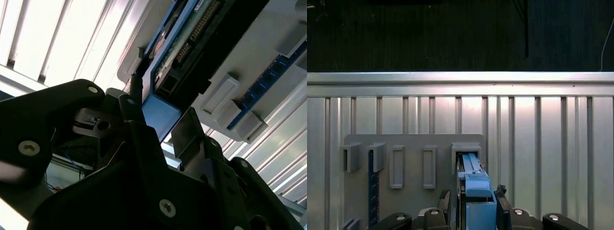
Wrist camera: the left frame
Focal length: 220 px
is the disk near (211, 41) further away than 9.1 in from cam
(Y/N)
N
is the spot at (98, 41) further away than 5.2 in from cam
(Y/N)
Y
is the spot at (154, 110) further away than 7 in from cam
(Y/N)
N
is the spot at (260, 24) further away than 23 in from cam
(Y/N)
N
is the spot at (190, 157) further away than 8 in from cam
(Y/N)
N
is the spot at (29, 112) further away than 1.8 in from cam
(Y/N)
Y
